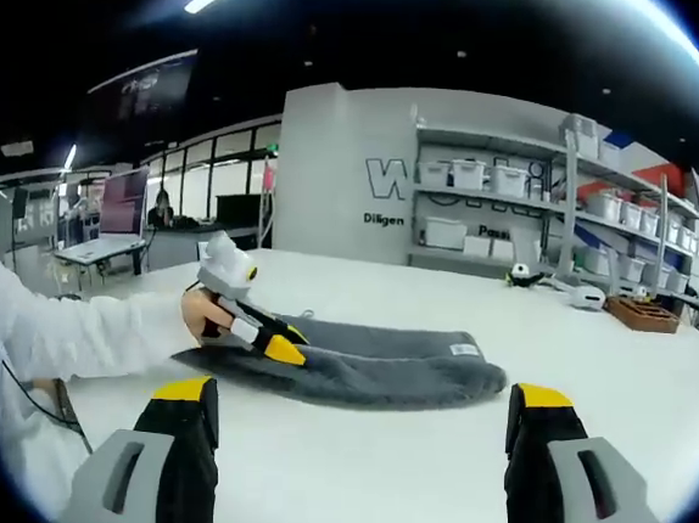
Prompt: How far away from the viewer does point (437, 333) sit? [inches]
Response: 19 in

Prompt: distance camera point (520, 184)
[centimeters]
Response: 176 cm

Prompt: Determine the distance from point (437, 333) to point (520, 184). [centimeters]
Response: 198 cm

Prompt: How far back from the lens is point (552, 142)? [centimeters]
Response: 203 cm

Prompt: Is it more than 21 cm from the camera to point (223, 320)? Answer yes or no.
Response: Yes

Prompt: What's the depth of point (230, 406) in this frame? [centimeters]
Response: 25 cm

